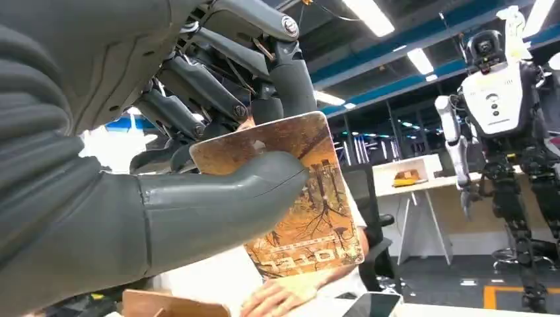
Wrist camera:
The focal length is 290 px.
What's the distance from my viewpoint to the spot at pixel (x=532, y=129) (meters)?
Estimated at 1.321 meters.

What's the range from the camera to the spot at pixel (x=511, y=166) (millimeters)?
1356 millimeters.

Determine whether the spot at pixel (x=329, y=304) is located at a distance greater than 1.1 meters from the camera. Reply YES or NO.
NO.

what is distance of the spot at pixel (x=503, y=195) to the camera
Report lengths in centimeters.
Approximately 139.2 centimeters.

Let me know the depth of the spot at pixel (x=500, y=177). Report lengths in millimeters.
Roughly 1379 millimeters from the viewpoint.

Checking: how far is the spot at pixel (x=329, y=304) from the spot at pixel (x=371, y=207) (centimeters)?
approx 65.6 centimeters

